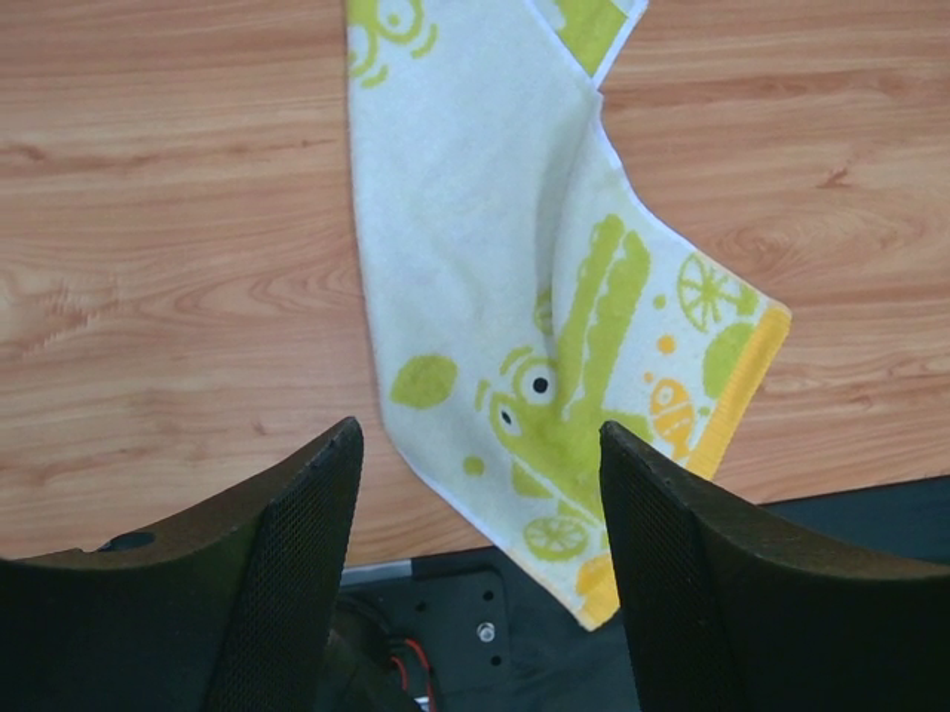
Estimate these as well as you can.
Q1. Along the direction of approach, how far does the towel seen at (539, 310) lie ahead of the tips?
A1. 16.8 cm

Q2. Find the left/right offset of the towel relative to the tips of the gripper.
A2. right by 3.3 cm

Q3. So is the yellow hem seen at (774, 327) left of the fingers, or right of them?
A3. right

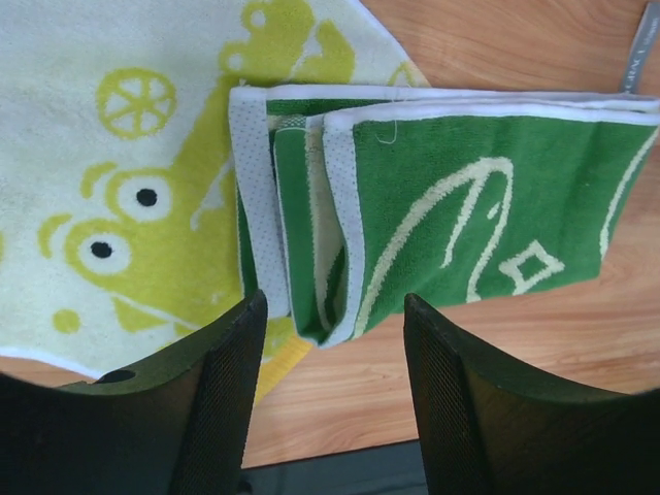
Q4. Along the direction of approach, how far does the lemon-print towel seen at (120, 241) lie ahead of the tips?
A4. 4.7 cm

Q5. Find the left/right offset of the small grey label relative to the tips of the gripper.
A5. right by 18.0 cm

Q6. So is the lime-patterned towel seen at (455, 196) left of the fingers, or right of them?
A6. right

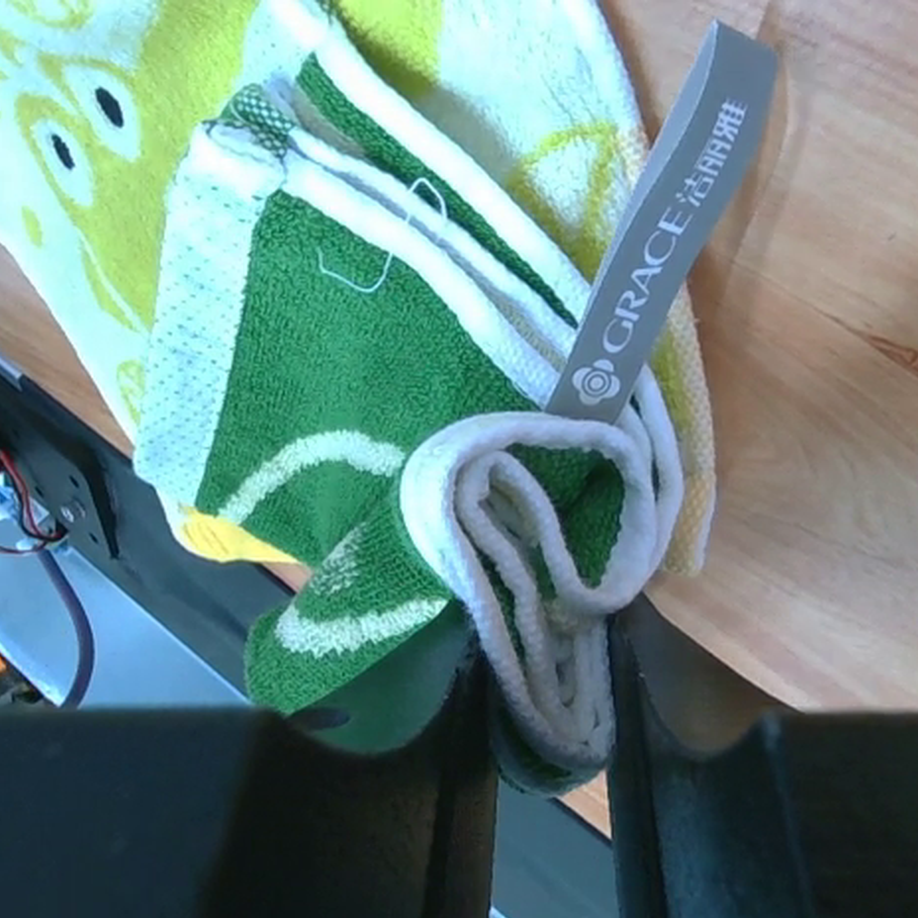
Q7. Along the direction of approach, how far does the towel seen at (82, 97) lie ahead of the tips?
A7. 11.3 cm

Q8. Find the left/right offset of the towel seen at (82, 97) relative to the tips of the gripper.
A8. left by 11.9 cm

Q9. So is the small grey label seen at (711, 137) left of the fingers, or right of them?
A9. right

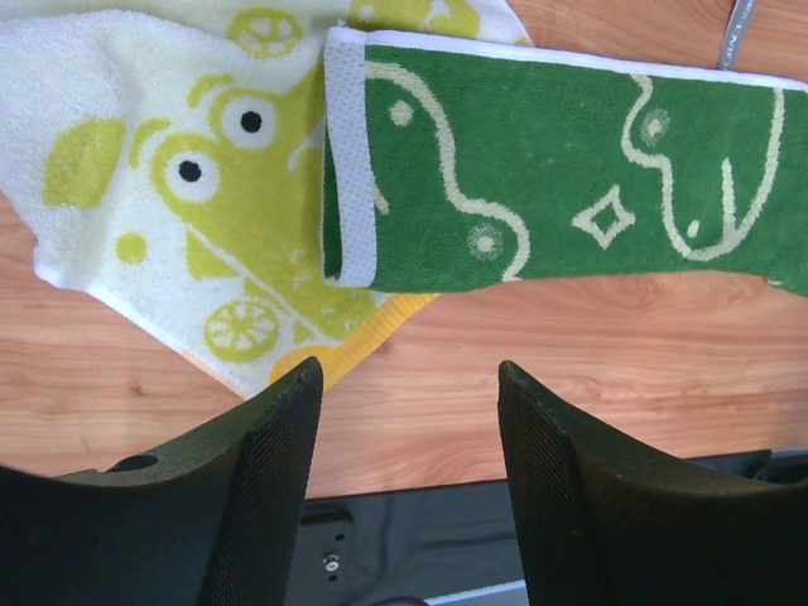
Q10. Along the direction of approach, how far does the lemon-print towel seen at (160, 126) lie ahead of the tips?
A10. 11.1 cm

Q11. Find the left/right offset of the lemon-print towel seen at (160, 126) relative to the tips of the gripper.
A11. left by 10.6 cm

